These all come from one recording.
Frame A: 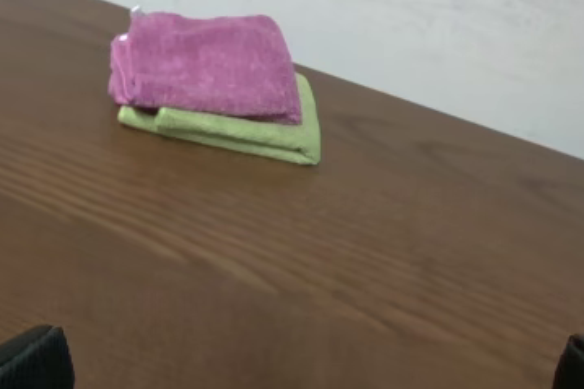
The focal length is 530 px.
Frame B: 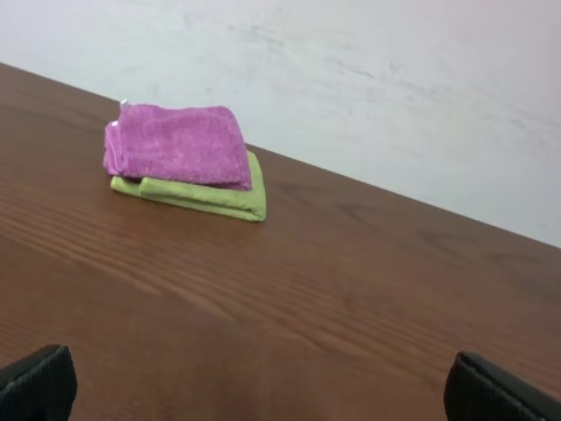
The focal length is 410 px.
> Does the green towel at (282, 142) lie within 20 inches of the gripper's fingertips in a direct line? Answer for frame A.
Yep
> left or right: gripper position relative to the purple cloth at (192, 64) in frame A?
right
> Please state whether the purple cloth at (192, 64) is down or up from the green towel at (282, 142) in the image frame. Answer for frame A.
up
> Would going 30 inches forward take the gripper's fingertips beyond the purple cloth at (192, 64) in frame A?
Yep
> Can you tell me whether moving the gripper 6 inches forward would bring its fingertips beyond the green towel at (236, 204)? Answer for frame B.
Nope
